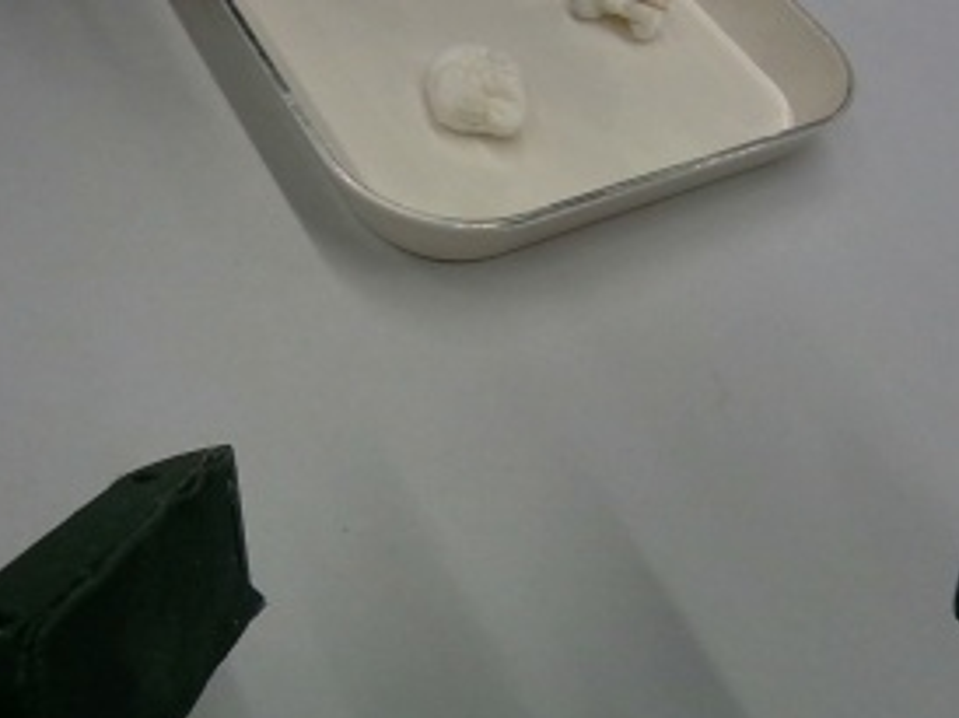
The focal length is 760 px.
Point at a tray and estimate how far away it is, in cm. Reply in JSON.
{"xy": [663, 113], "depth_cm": 20.5}
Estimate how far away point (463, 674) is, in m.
0.124
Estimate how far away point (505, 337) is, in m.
0.160
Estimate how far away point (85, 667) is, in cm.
6.1
